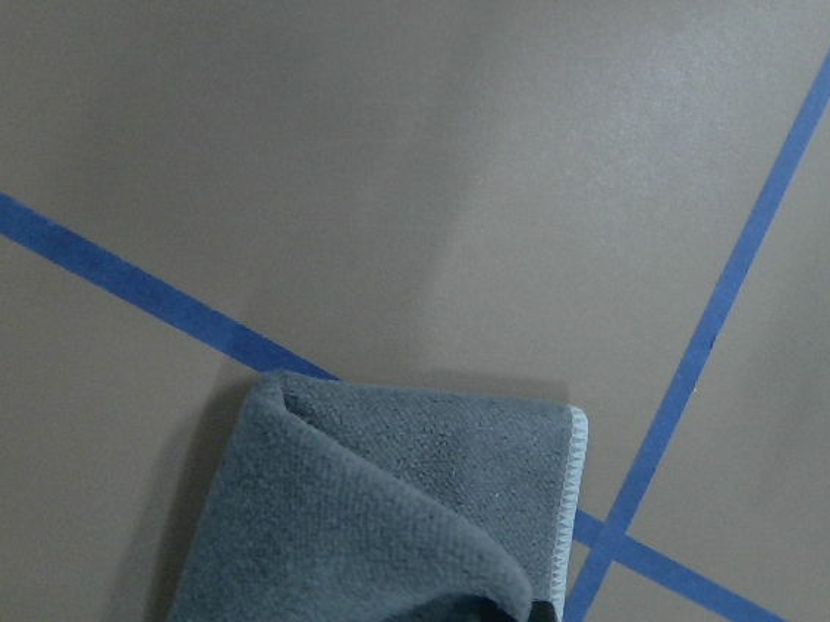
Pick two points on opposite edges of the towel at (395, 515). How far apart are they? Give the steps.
Real size ≈ 11.4 cm
Endpoints: (210, 494), (570, 535)
Size in the image = √((570 - 210)² + (535 - 494)²) = 362 px
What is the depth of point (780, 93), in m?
0.271
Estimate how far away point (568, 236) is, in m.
0.245
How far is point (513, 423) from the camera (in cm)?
22.4
